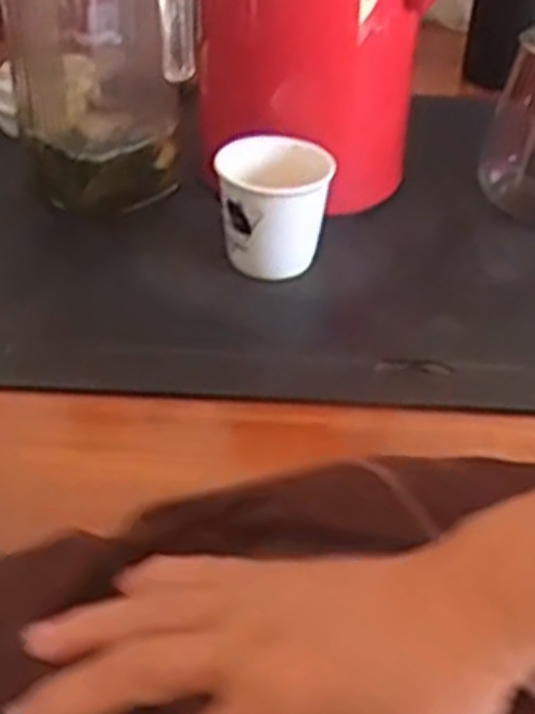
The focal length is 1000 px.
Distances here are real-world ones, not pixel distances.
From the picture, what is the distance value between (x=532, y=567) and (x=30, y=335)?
30.0cm

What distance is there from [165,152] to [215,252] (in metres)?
0.078

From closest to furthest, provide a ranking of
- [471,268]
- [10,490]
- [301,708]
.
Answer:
[301,708] → [10,490] → [471,268]

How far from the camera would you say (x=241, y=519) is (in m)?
0.387

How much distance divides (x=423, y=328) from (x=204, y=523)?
0.204 m

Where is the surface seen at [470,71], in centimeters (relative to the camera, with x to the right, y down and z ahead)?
(14.4, -20.2, 72.5)

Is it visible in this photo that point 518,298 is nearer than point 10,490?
No

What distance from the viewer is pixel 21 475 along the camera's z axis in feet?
1.380

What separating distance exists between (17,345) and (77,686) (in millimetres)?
235

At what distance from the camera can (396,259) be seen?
58.3 centimetres

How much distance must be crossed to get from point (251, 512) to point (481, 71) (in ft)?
1.487

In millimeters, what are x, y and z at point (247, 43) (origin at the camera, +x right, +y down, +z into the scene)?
(-11, -175, 573)

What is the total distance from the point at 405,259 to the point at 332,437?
0.171 m

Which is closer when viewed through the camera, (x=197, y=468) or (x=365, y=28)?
(x=197, y=468)

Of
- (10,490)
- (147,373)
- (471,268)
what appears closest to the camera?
(10,490)

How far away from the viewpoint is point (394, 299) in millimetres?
557

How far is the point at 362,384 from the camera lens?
50.0 cm

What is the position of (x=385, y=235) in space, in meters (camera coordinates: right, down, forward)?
(0.070, -0.071, 0.596)

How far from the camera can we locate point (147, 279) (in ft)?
1.828

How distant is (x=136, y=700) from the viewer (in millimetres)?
315

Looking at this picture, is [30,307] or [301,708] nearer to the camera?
[301,708]

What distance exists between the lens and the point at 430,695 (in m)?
0.306

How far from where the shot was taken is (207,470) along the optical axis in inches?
17.05
